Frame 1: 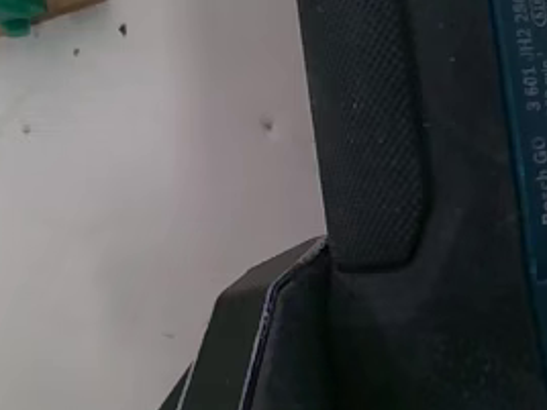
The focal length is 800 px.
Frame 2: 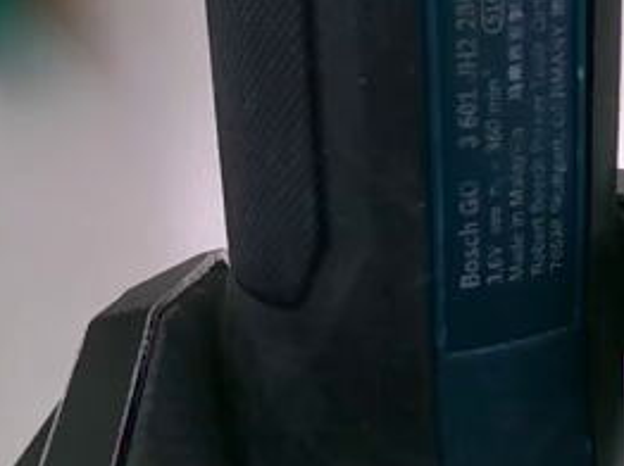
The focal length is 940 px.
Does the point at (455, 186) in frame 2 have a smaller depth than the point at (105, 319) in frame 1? Yes.
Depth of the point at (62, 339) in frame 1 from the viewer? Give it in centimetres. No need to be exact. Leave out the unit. 13
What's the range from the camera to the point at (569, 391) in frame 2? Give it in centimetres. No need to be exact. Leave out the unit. 8
